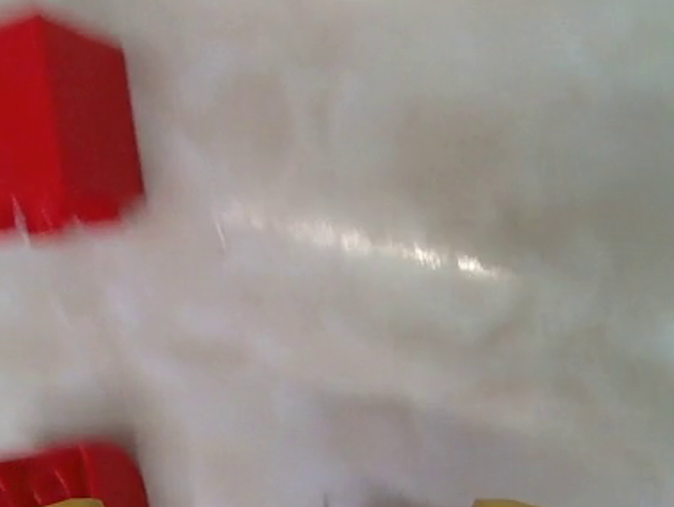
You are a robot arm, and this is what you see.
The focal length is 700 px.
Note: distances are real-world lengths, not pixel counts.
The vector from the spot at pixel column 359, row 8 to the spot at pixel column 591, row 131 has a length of 2.1 inches.
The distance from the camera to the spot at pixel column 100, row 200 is 5.7 inches.
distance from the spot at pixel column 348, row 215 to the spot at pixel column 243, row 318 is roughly 1.3 inches
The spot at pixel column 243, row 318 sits 6.1 inches from the camera.
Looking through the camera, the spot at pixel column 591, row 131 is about 5.4 inches away.
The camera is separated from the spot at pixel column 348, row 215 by 5.9 inches.
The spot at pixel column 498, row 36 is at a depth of 5.5 inches.
